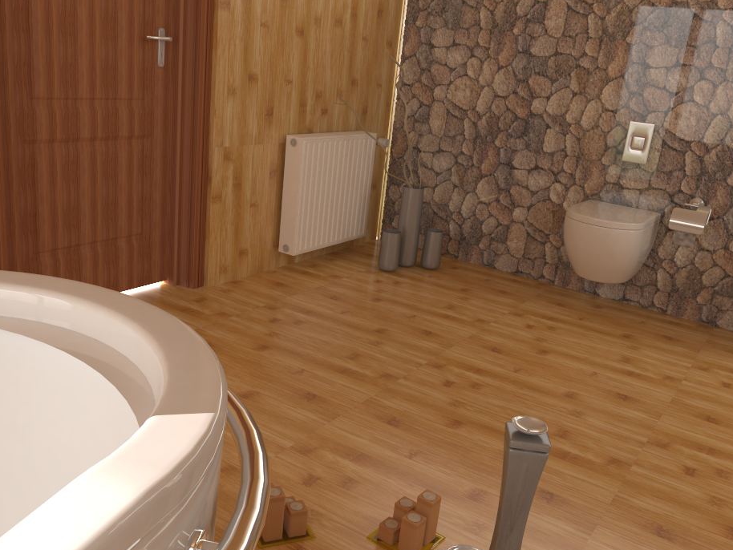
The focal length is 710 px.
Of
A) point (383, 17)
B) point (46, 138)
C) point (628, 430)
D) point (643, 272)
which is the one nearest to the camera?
point (628, 430)

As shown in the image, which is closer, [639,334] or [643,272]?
[639,334]

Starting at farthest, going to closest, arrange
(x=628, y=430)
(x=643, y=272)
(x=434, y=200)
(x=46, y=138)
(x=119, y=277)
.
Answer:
1. (x=434, y=200)
2. (x=643, y=272)
3. (x=119, y=277)
4. (x=46, y=138)
5. (x=628, y=430)

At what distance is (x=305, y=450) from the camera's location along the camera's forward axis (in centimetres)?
207

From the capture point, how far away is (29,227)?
8.75 ft

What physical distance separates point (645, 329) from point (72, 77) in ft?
9.02

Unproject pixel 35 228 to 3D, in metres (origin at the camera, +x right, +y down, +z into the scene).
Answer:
(-1.26, -0.18, 2.69)

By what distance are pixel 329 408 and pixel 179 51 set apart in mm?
1672

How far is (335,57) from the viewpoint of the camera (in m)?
3.73

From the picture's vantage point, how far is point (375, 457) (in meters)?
2.08

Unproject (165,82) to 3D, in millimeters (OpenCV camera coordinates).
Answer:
(-857, -819, 3028)

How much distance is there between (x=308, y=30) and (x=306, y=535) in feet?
8.38

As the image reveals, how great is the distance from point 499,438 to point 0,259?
180 centimetres

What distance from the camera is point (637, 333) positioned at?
3.37 metres

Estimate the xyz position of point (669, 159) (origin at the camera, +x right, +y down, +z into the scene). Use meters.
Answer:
(1.49, -0.57, 3.52)

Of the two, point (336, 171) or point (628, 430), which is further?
point (336, 171)

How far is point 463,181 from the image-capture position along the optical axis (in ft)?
13.6

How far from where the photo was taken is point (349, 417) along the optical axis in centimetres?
229

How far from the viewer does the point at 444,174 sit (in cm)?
420

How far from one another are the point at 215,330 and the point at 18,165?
95cm

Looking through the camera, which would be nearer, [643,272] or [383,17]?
[643,272]

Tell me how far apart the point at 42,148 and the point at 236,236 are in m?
1.02

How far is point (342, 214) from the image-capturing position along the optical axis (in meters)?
3.92
